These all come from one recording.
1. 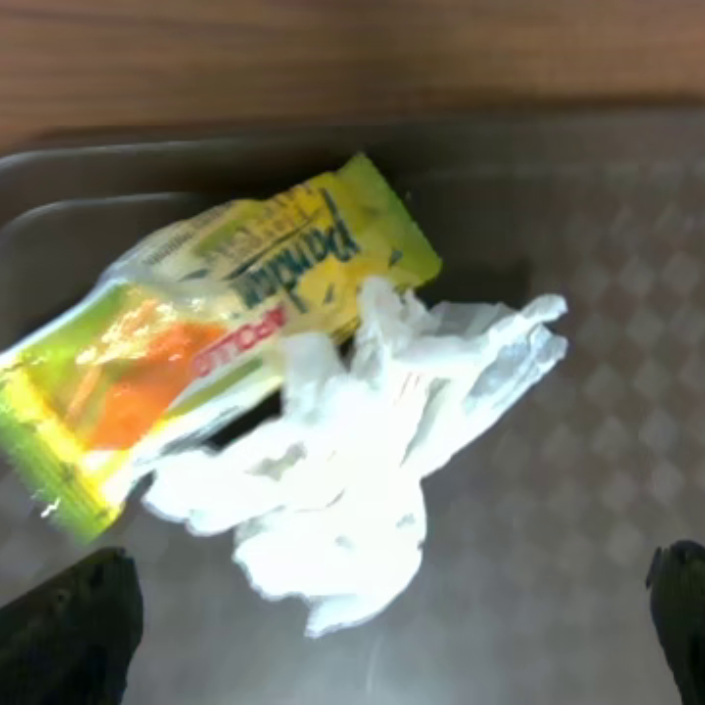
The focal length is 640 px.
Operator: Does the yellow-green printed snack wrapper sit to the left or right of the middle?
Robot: left
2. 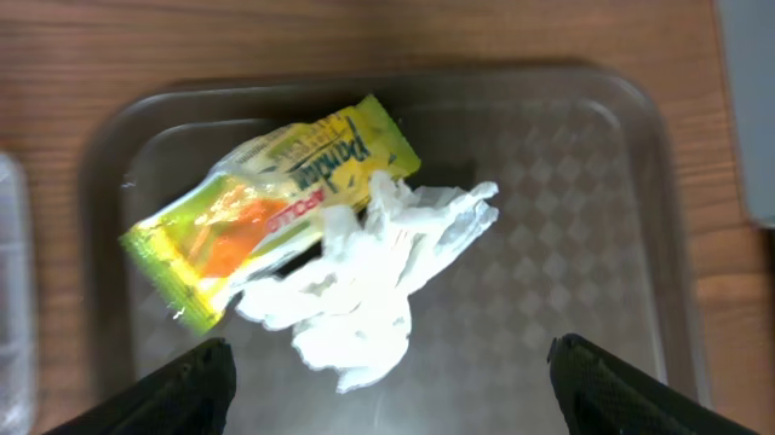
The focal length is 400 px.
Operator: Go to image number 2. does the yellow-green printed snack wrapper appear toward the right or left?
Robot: left
